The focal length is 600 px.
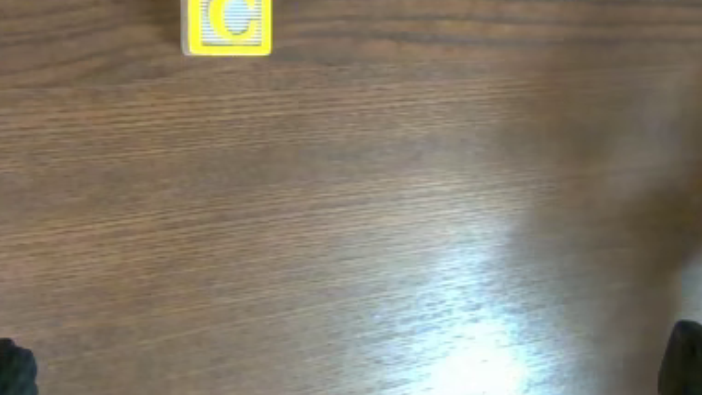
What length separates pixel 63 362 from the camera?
245mm

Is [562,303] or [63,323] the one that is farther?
[562,303]

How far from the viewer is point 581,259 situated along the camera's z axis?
1.078 feet

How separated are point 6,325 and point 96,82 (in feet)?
0.338

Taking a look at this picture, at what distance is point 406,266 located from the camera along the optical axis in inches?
11.50

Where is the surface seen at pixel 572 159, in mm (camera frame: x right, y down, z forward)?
(114, -20, 313)

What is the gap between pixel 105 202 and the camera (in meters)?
0.238

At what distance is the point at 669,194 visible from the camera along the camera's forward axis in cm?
34.1

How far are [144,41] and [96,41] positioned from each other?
18 mm

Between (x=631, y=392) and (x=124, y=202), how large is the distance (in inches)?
11.94

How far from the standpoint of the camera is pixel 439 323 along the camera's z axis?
30.5 centimetres

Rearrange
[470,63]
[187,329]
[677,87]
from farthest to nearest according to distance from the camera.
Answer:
[677,87] > [470,63] > [187,329]

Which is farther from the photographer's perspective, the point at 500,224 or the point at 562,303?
the point at 562,303

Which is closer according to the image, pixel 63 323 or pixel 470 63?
pixel 63 323

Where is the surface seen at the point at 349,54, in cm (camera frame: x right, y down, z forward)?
(-0.1, -6.3, 26.0)

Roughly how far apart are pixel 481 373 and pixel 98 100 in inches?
9.06

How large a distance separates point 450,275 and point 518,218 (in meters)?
0.046

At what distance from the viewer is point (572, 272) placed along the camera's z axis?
0.328 m

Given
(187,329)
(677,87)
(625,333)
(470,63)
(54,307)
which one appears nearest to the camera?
(54,307)

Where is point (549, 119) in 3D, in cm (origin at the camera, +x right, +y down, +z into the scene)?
(10.0, -4.0, 30.3)

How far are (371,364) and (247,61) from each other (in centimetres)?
15.5

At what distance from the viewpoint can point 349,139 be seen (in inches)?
10.57

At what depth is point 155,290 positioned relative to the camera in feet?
0.829
